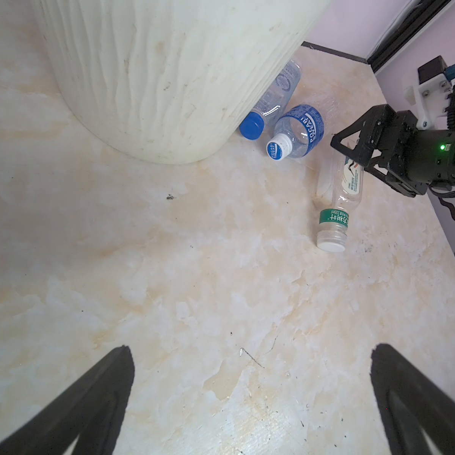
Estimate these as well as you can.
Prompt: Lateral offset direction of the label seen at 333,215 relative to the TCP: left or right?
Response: Right, I think.

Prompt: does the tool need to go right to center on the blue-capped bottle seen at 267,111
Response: yep

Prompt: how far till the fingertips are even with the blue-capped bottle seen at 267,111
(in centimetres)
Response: 31.5 cm ahead.

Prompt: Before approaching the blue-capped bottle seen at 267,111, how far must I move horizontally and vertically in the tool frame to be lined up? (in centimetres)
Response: Shift 2.9 cm to the right and 5.2 cm up.

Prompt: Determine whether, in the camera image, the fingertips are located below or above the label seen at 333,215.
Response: In the camera image, the fingertips are below the label seen at 333,215.

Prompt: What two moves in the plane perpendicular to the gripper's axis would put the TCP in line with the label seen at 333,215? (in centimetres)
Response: The sideways and vertical offset from the gripper's axis to the label seen at 333,215 is 12.3 cm to the right and 7.4 cm down.

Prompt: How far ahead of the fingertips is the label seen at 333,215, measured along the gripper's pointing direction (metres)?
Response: I'd say 0.263 m.

